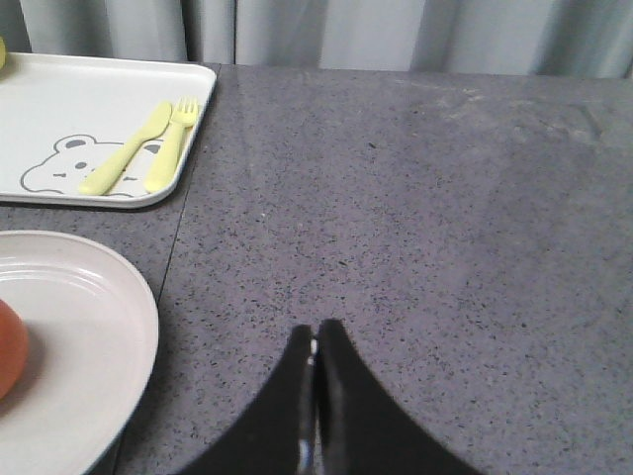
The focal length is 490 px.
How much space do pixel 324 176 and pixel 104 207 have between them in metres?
0.19

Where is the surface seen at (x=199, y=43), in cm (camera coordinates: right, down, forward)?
(-14.5, -23.2, 62.2)

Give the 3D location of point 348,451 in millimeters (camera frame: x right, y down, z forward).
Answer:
(5, 30, 65)

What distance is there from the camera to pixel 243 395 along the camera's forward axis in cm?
27.1

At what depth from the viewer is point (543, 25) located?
0.62 meters

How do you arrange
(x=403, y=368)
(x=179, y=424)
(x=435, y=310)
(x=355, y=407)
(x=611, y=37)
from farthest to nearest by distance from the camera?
(x=611, y=37) > (x=435, y=310) > (x=403, y=368) > (x=179, y=424) > (x=355, y=407)

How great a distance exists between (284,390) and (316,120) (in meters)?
0.46

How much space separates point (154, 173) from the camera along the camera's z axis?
16.09 inches

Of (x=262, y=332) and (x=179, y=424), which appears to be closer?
(x=179, y=424)

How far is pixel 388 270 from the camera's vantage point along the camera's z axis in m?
0.35

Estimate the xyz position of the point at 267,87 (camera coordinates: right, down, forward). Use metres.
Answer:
(-0.054, -0.163, 0.577)

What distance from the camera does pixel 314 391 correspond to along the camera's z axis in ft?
0.28

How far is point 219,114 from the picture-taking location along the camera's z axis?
516 millimetres

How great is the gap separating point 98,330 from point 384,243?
20.7 cm

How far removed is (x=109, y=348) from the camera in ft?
0.94

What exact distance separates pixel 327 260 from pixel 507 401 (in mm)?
147

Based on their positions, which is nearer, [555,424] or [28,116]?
[555,424]

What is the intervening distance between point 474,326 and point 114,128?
0.37 meters

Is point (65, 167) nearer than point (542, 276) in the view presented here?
No

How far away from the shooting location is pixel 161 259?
348 mm

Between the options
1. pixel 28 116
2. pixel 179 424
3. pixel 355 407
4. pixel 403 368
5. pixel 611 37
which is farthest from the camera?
pixel 611 37

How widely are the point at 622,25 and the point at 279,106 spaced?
0.46 m

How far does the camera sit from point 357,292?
33.6 cm
